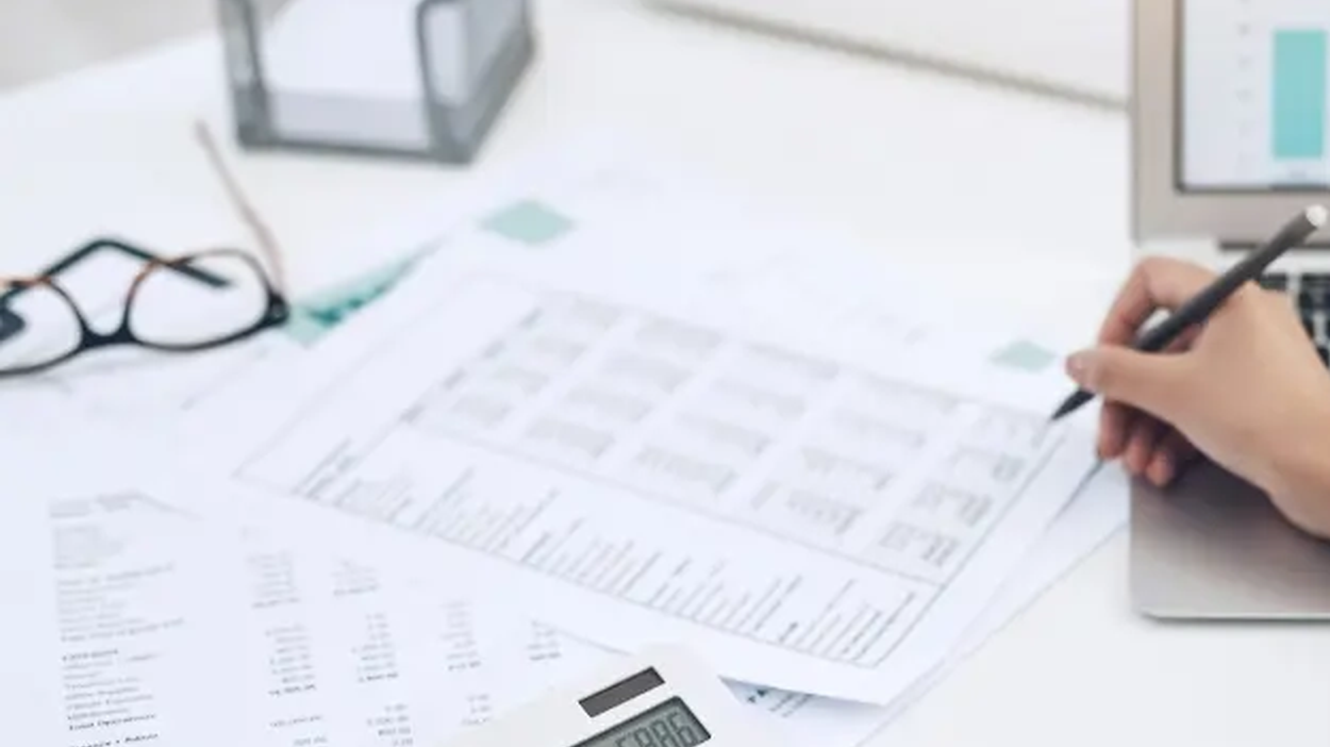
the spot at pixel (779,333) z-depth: 1.21 m
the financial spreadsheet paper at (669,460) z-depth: 1.15 m
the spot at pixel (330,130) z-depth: 1.34 m
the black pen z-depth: 1.14 m
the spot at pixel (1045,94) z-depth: 1.41 m
